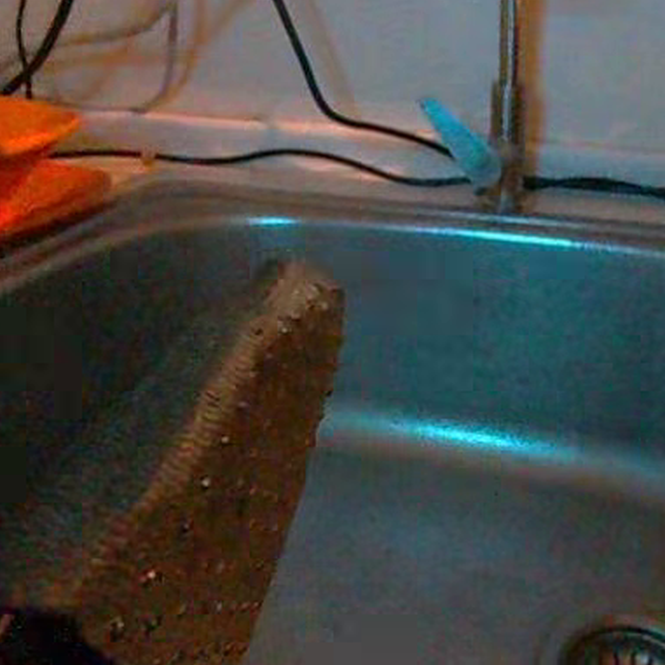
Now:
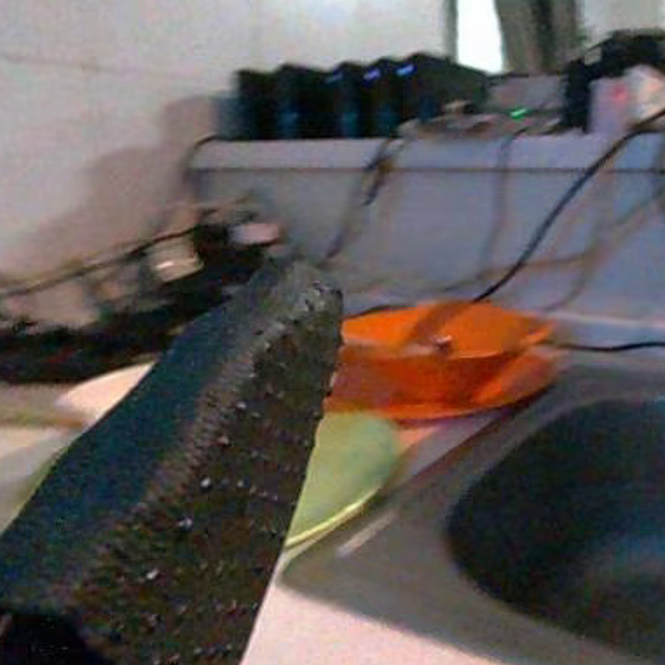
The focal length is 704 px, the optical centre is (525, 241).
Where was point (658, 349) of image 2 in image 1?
[288, 159]
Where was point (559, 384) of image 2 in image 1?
[118, 207]
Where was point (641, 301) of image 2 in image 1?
[258, 94]
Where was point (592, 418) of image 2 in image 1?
[159, 251]
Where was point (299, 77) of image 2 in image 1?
out of view
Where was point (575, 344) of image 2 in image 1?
[174, 155]
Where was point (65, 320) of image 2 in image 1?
out of view
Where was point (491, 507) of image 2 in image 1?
out of view
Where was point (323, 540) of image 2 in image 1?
out of view
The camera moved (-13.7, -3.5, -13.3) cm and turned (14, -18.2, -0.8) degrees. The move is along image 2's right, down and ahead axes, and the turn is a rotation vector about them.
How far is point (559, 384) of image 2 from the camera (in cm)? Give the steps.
Same point in image 1: (118, 207)
Lens distortion: small
Corrected for the turn = (118, 207) rotated by (-14, 18.2, 0.8) degrees = (374, 372)
Shift in x = 374 - 559 = -185 px
Pixels from centre = 374 - 525 = -151 px
Depth = (focal length * move right - pixels from centre * move ahead) / shift = (704 * (-13.7) - (-151) * (-13.3)) / (-185) = (-9644.8 - 2008.3) / (-185) = -11653.1 / (-185) = 63.0 cm
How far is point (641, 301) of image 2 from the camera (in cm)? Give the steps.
Same point in image 1: (258, 94)
Lens distortion: small
Corrected for the turn = (258, 94) rotated by (-14, 18.2, 0.8) degrees = (498, 271)
Shift in x = 498 - 641 = -143 px
Pixels from centre = 498 - 525 = -27 px
Depth = (focal length * move right - pixels from centre * move ahead) / shift = (704 * (-13.7) - (-27) * (-13.3)) / (-143) = (-9644.8 - 359.1) / (-143) = -10003.9 / (-143) = 70.0 cm
